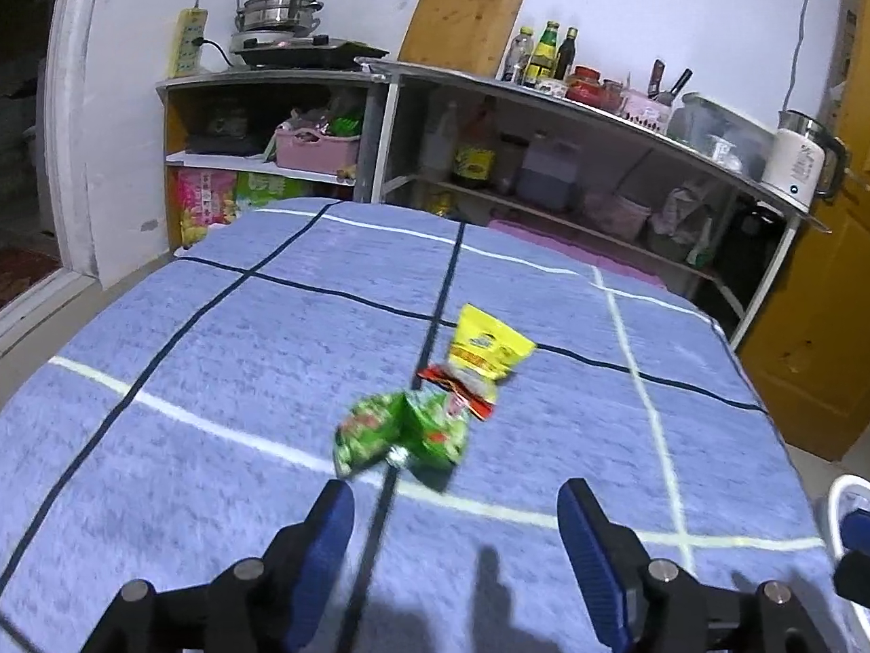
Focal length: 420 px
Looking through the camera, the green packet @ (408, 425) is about 0.183 m away.
